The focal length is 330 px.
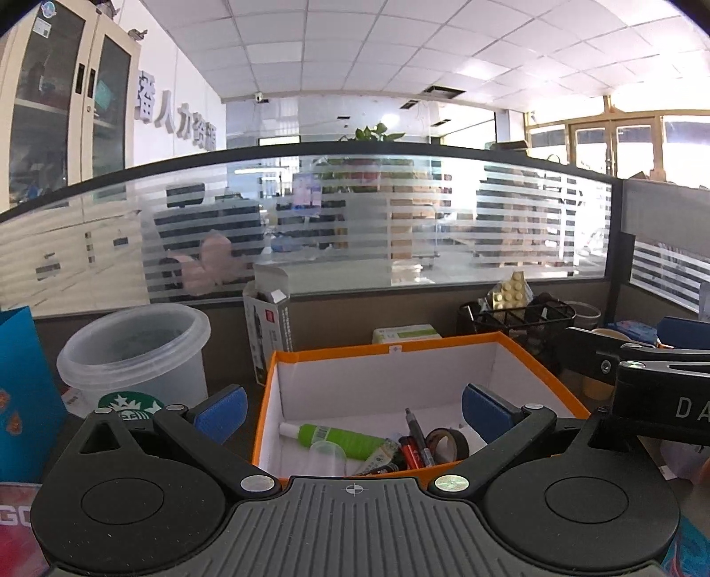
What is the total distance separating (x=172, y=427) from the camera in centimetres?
7.8

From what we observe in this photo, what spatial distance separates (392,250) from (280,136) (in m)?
4.80

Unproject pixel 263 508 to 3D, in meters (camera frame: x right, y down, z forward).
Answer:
(-0.017, 0.038, 0.052)

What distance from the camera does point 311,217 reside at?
449 mm

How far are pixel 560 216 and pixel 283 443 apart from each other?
0.58m

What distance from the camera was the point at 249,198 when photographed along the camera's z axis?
425 millimetres

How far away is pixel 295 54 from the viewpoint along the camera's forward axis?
275.0 cm

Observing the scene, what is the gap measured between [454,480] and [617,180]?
74.6 centimetres

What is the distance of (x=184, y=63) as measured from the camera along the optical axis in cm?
225.3

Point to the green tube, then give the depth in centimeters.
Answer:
[341,437], 35.3 centimeters

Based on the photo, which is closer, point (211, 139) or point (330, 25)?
point (330, 25)

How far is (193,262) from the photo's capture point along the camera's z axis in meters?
0.44

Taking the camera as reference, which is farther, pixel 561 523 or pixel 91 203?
pixel 91 203

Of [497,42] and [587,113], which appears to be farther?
[587,113]

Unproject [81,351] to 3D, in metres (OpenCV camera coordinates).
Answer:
(-0.268, 0.044, 0.239)

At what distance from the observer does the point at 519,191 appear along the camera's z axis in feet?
1.58

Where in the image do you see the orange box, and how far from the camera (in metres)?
(400, 351), 0.386 metres

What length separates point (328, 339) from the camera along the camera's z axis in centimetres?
50.5

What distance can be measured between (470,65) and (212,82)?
3.12 m
